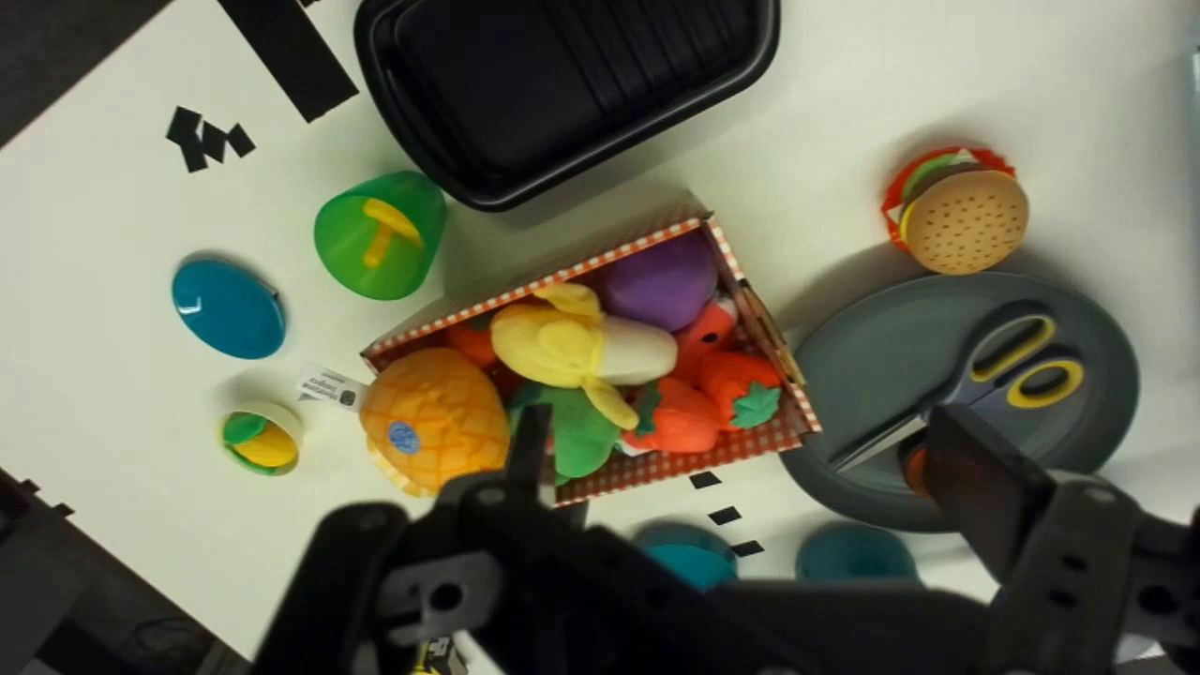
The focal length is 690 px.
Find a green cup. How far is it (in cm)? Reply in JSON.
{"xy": [342, 247], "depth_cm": 46.1}
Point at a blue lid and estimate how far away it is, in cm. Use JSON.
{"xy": [227, 309], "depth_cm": 59.4}
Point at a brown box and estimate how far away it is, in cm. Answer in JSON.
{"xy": [743, 445], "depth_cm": 47.5}
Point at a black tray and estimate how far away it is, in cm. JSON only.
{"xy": [497, 85], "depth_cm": 45.6}
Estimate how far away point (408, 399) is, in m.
0.432
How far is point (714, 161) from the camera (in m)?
0.468
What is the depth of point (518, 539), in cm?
10.3
